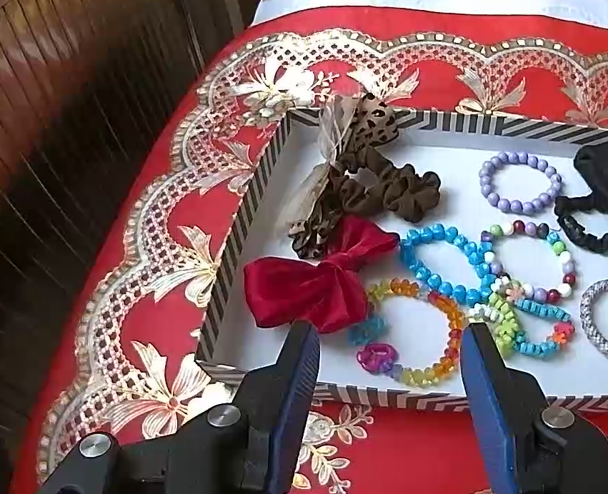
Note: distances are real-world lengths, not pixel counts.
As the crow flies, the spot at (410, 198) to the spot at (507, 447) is 245mm.
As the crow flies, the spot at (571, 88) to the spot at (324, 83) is 254mm.
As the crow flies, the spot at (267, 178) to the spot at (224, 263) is 86mm.
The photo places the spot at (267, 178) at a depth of 333mm.
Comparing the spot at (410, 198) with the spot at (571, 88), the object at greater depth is the spot at (571, 88).
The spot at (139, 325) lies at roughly 303mm from the camera.
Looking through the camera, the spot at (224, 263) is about 278mm away.
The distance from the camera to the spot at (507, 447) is 69mm.
